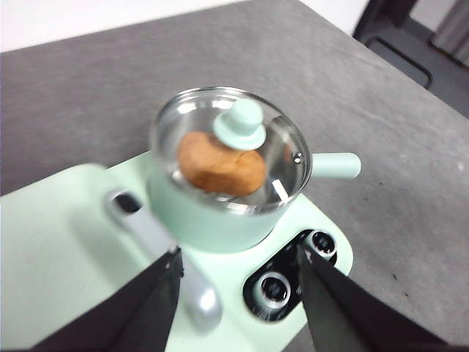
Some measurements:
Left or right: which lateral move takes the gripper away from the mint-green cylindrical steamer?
right
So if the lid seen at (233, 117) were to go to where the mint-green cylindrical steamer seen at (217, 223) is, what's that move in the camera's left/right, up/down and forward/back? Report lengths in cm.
1.4cm to the left, 9.1cm down, 0.1cm forward
